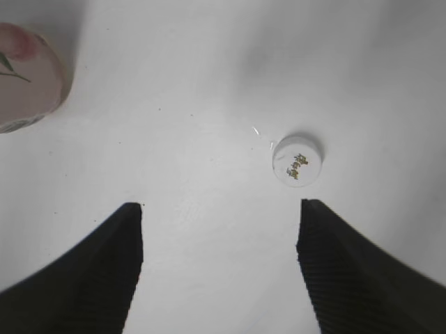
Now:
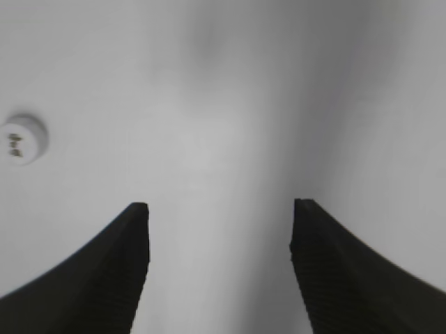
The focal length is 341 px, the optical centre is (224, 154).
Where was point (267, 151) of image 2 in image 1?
out of view
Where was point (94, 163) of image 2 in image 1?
hidden
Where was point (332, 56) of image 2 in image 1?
out of view
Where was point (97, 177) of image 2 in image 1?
hidden
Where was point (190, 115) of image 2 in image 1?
out of view
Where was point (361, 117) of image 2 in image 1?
out of view
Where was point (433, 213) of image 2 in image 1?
out of view
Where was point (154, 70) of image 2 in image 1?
out of view
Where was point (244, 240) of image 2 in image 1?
out of view
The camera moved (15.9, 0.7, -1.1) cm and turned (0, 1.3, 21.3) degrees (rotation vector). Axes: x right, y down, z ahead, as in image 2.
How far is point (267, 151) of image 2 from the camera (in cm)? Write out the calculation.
Match in image 1: out of view, so can't triangulate
Depth ≈ 22.0 cm
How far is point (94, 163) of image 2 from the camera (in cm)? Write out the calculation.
Match in image 1: hidden, so can't triangulate
Depth ≈ 23.3 cm
